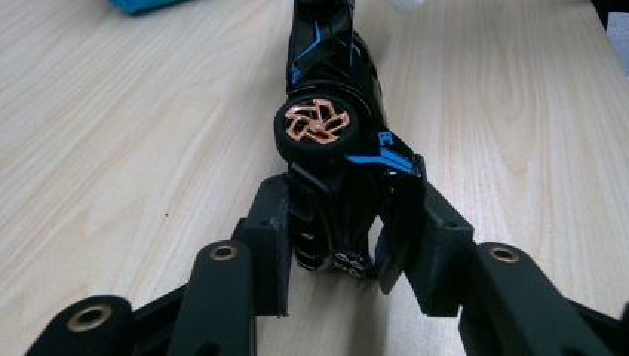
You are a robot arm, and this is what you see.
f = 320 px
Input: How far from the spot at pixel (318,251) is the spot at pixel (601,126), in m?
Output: 0.176 m
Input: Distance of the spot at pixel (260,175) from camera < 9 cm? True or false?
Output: false
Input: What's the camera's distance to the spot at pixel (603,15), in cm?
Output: 23.0 cm
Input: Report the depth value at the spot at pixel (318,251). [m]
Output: 0.083 m
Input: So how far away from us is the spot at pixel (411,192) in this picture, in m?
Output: 0.076 m
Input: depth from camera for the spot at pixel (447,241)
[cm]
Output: 6.9 cm
